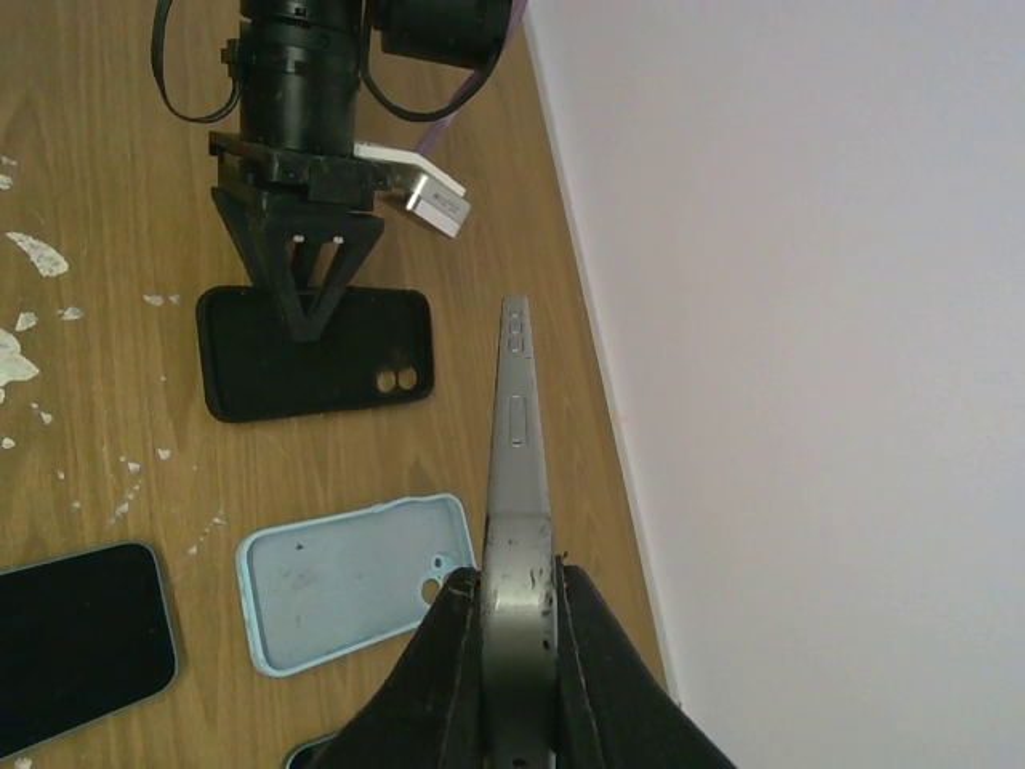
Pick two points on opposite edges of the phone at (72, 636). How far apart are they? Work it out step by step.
Actual size ≈ 7.0 cm
Endpoints: (54, 559), (93, 719)
Size in the image = sqrt((93 - 54)^2 + (719 - 559)^2) = 165 px
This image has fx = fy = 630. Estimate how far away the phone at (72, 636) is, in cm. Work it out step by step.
Distance = focal length * actual size / size in the image = 630 * 7.0 / 165 = 26.7 cm
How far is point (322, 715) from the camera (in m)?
0.34
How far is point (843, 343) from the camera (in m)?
0.47
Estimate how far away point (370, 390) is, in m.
0.41
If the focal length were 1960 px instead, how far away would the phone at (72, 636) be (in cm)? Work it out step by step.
Distance = focal length * actual size / size in the image = 1960 * 7.0 / 165 = 83.2 cm
